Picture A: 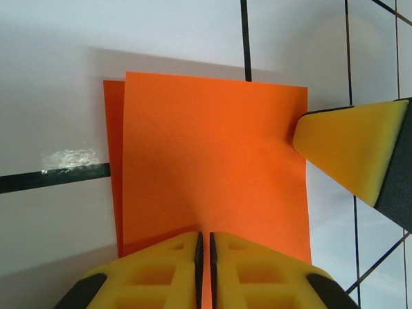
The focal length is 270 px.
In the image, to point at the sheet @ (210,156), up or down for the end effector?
Shift up.
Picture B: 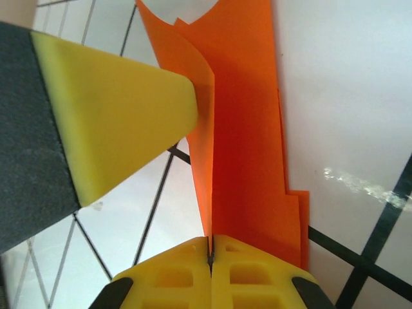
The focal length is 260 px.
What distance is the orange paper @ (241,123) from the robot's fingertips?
I'd put it at 53 mm.
